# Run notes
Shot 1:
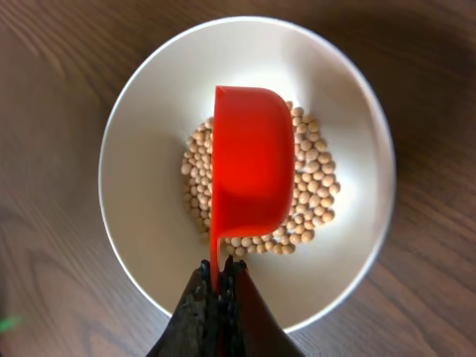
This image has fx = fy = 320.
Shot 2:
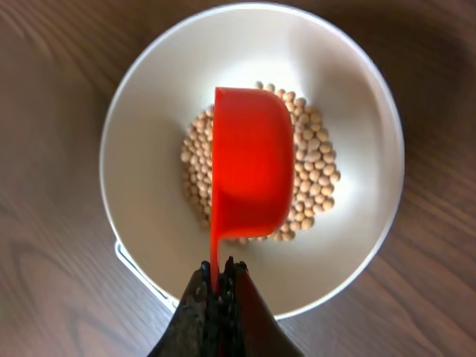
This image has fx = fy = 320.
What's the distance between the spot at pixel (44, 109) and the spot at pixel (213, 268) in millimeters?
358 mm
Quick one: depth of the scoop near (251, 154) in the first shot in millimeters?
96 mm
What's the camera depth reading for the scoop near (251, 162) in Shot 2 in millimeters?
95 mm
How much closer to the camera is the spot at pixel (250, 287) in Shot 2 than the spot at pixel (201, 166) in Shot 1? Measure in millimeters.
162 mm
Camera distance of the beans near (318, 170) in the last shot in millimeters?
215 mm
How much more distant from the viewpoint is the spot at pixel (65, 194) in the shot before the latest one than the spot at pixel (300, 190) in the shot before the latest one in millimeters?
146 mm
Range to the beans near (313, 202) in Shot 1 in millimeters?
209 mm
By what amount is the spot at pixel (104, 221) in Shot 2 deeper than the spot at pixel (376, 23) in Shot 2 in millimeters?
79 mm
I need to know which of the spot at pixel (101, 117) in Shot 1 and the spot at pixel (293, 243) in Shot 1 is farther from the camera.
the spot at pixel (101, 117) in Shot 1
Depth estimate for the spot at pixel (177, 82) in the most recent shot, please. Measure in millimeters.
210 mm
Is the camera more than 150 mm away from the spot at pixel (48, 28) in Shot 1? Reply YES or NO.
YES
